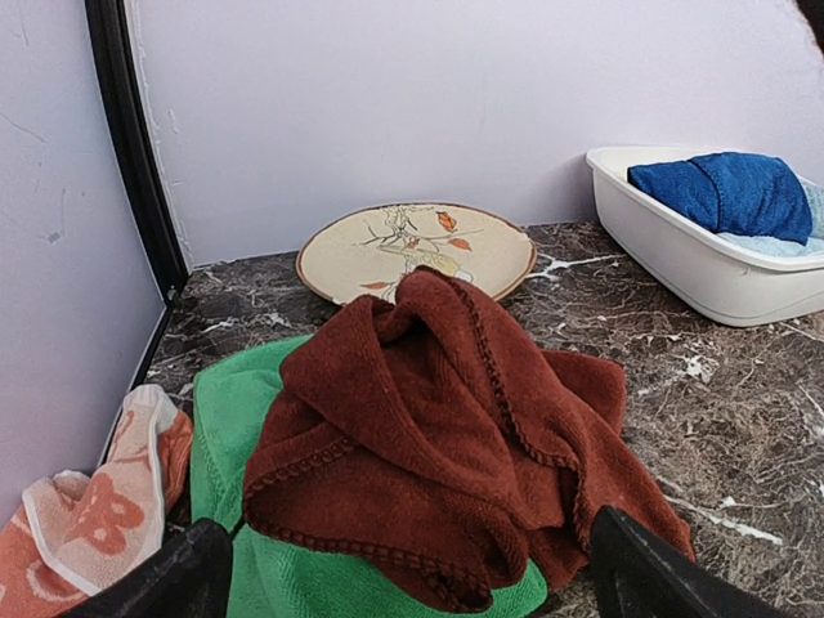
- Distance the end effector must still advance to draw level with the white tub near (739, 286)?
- 18.3cm
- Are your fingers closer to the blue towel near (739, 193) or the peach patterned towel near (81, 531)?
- the peach patterned towel
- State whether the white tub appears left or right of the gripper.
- right
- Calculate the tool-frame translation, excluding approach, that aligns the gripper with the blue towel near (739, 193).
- right: 27.7cm, then up: 6.0cm
